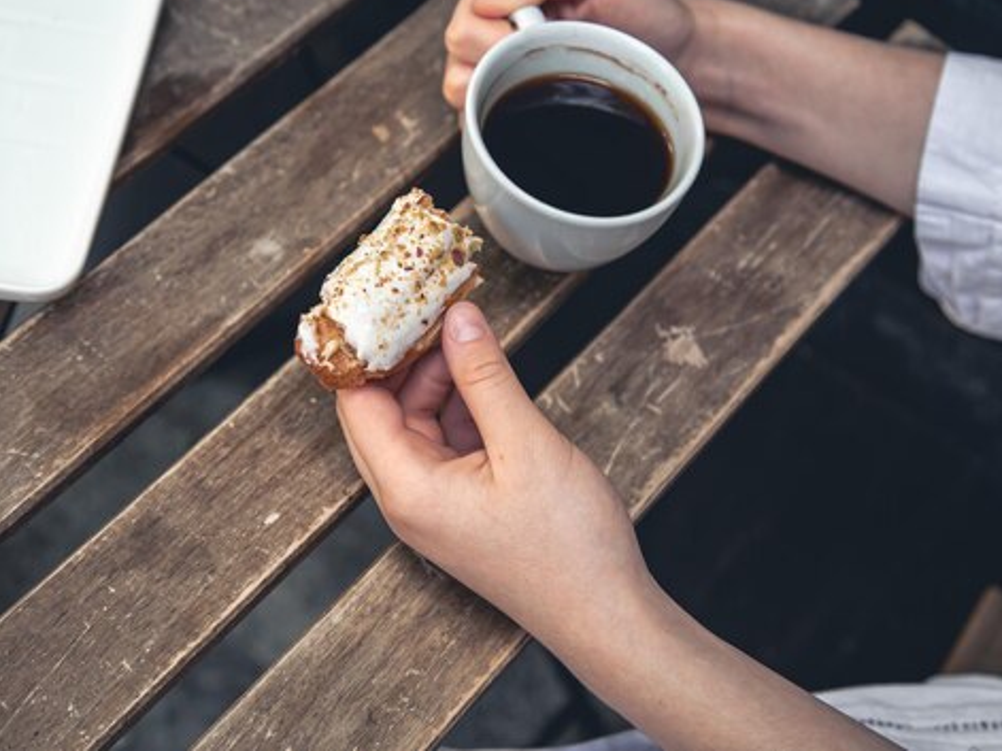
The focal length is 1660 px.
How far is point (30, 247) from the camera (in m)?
0.60
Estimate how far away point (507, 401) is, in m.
0.56
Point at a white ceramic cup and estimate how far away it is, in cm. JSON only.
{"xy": [583, 60], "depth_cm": 61.8}
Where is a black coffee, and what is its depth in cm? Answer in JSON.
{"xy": [579, 145], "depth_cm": 63.0}
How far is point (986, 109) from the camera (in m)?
0.66
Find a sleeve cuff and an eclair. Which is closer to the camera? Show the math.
Sleeve cuff: pixel (990, 190), depth ~ 65.9 cm
Eclair: pixel (388, 294), depth ~ 55.7 cm
Comparison: 55.7 < 65.9
Closer to the camera: eclair
